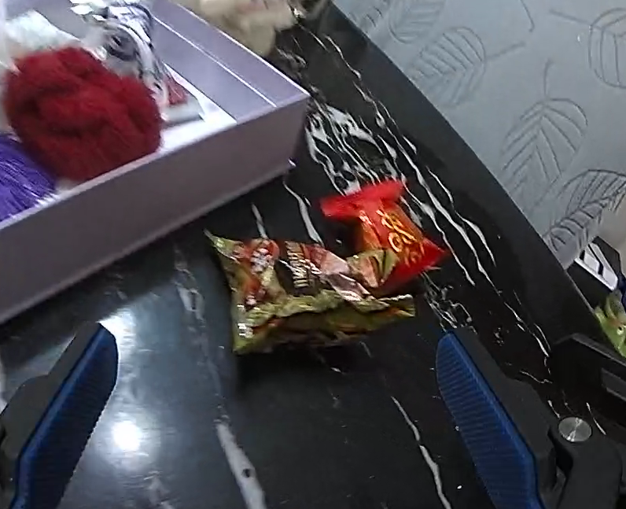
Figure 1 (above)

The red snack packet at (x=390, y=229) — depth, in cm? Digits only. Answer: 26.6
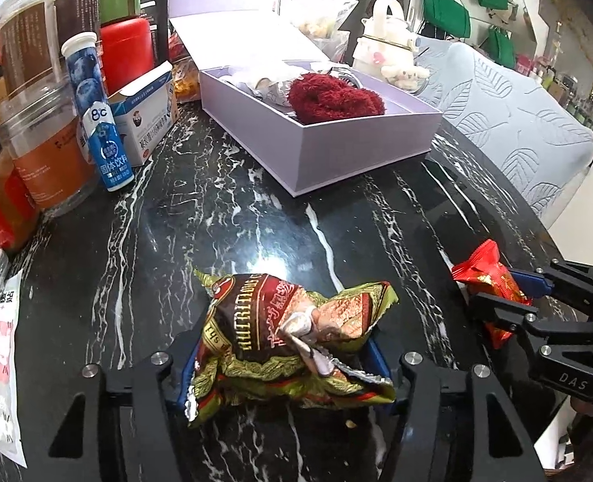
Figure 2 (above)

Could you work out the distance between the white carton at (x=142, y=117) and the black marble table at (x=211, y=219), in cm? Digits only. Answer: 13.6
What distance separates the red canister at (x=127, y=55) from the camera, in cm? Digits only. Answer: 18.5
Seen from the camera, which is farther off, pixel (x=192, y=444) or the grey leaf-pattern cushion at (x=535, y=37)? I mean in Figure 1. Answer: grey leaf-pattern cushion at (x=535, y=37)
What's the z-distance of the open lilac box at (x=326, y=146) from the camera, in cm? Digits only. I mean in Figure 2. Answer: 17.4
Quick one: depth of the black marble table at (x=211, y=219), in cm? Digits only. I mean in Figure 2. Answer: 17.1
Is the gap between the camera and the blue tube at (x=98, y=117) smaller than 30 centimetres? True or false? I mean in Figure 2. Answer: True.
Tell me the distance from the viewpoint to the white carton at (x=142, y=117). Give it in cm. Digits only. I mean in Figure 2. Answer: 18.7
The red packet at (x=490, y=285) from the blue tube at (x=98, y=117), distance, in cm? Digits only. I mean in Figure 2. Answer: 30.8
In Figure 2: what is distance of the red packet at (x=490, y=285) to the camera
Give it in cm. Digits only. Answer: 12.5
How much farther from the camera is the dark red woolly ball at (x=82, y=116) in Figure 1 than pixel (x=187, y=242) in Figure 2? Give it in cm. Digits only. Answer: 6.5
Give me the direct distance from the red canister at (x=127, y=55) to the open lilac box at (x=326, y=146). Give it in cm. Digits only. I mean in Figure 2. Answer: 26.5
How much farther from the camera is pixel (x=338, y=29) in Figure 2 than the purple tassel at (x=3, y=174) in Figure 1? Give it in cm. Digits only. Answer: 22.4
